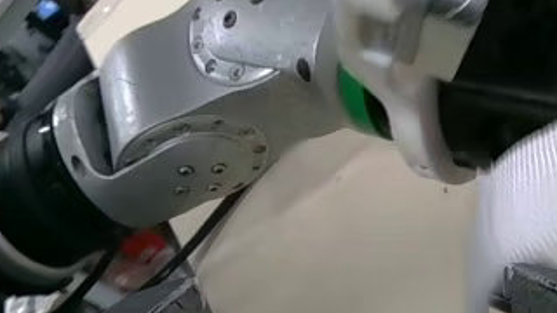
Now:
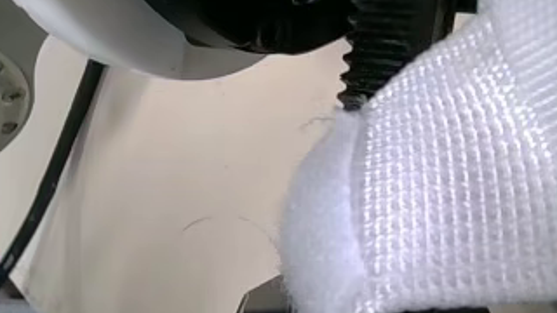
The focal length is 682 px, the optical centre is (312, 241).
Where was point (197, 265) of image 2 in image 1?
out of view
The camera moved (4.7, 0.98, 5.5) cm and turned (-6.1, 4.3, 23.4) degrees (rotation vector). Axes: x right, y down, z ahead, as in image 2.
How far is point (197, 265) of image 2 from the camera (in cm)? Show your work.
In image 1: out of view, so can't triangulate
Depth ≈ 18.5 cm
